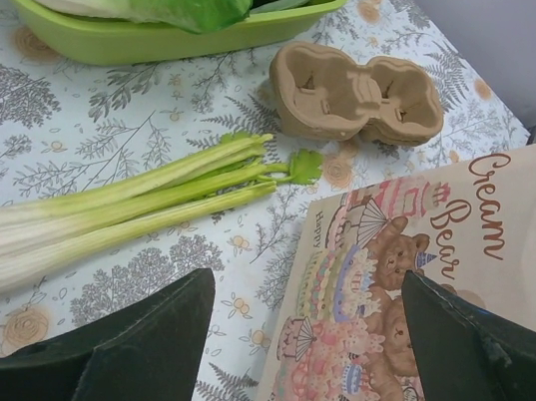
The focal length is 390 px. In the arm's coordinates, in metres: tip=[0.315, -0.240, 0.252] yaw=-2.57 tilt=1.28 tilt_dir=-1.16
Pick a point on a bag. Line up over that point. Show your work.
Bag: pixel (526, 232)
Where the gripper would land: (188, 334)
Gap right in the picture ≈ 0.120 m
Gap up in the picture ≈ 0.036 m
Picture right, in the arm's axes = (cos(yaw), sin(yaw)) = (cos(-2.57), sin(-2.57)) = (-0.841, -0.541)
Picture up, in the arm's axes = (-sin(yaw), cos(yaw)) = (0.541, -0.841)
Move = gap right * picture right + gap up * picture up = 0.120 * (-0.841, -0.541) + 0.036 * (0.541, -0.841) = (-0.081, -0.095) m
New position = tip + move = (0.315, -0.240) + (-0.081, -0.095) = (0.234, -0.335) m
Length of the move = sqrt((-0.081)^2 + (-0.095)^2) = 0.125 m
Lined up to begin with (within 0.02 m)? 0.125 >= 0.02, so no
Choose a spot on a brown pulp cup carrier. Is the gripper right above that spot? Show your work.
Brown pulp cup carrier: pixel (331, 98)
Where the gripper would land: (188, 334)
Gap right in the picture ≈ 0.124 m
Gap up in the picture ≈ 0.269 m
Picture right, in the arm's axes = (cos(yaw), sin(yaw)) = (cos(-2.57), sin(-2.57)) = (-0.841, -0.541)
Picture up, in the arm's axes = (-sin(yaw), cos(yaw)) = (0.541, -0.841)
Move = gap right * picture right + gap up * picture up = 0.124 * (-0.841, -0.541) + 0.269 * (0.541, -0.841) = (0.041, -0.293) m
New position = tip + move = (0.315, -0.240) + (0.041, -0.293) = (0.356, -0.533) m
Length of the move = sqrt(0.041^2 + (-0.293)^2) = 0.296 m
Lined up (within 0.02 m)? 0.296 >= 0.02, so no
